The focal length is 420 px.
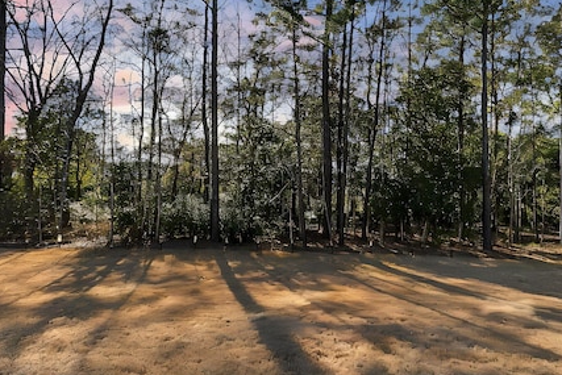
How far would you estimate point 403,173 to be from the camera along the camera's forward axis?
593 inches

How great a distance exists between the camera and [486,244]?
14126 mm

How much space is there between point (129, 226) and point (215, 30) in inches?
271

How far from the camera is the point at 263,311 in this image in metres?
5.89

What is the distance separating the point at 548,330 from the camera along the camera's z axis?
448cm

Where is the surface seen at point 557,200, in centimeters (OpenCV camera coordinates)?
(1521, 70, 2133)

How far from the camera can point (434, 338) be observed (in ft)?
14.1

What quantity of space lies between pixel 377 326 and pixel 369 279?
4089mm

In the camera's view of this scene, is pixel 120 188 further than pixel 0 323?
Yes

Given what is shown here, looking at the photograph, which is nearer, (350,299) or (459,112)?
(350,299)

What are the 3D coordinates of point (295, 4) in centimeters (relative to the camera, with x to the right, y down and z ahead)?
(57, -621, 1463)

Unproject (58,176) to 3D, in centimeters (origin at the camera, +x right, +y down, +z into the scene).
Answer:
(-789, -33, 1620)

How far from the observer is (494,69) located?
17.5 metres

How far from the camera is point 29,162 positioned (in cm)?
1596

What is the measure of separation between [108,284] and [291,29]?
11.0 meters

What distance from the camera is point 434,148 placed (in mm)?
14622

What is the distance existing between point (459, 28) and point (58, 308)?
16523 mm

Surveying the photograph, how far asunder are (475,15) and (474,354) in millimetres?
14201

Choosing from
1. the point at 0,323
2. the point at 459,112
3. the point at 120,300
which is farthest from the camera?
the point at 459,112

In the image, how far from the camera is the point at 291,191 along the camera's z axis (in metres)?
15.4

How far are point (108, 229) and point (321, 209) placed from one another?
26.2 ft

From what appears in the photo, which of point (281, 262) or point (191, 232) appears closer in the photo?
point (281, 262)

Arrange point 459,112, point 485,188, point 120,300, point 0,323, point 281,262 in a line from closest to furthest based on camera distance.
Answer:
point 0,323, point 120,300, point 281,262, point 485,188, point 459,112
